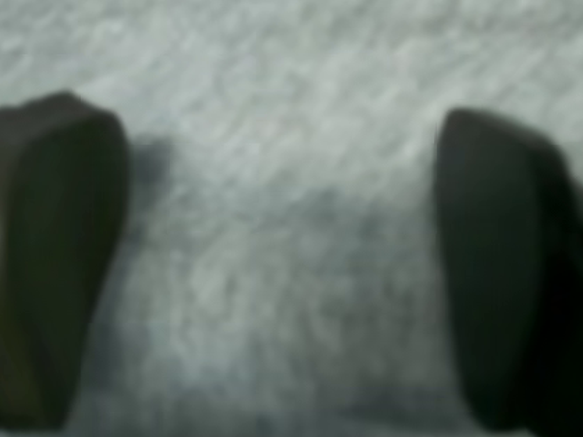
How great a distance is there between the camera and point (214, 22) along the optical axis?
0.121m

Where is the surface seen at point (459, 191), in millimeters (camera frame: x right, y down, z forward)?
(20, -3, 93)

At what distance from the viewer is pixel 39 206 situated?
0.079 meters

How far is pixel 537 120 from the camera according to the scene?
0.100 metres

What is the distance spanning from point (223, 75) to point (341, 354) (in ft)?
0.160

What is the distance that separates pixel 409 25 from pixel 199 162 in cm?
3.8

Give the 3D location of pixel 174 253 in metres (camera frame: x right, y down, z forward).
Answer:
(-0.017, 0.005, 0.111)

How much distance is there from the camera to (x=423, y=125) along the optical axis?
0.347 ft

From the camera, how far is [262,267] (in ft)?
0.332

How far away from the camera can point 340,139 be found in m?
0.109

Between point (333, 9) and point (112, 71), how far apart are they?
1.45 inches

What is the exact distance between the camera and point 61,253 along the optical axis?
85 mm

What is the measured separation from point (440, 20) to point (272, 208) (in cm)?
3.8

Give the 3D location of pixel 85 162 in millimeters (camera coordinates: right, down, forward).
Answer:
(-25, -7, 90)

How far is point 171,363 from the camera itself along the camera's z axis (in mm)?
102

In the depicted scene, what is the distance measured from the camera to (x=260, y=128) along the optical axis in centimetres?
11.5

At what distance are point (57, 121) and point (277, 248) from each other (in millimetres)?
33

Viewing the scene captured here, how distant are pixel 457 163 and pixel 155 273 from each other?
0.046m
